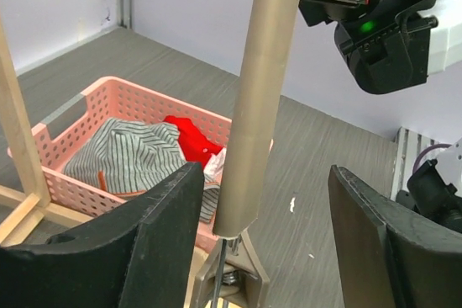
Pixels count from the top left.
Q1. how far is the red underwear seen at (191,140) in front of gripper along the direction its pointing
(a) 17 centimetres (b) 42 centimetres (c) 26 centimetres
A1. c

Q2. To center the gripper on the striped underwear seen at (128,157), go left or right?
(a) left (b) right
A2. a

Q3. If you want to line up with the red underwear seen at (191,140), is it a left or a right move?
(a) right (b) left
A3. b

Q4. Robot, how far forward along the tool axis is the striped underwear seen at (128,157) from your fingertips?
(a) 17 centimetres (b) 11 centimetres (c) 7 centimetres (d) 5 centimetres
A4. a

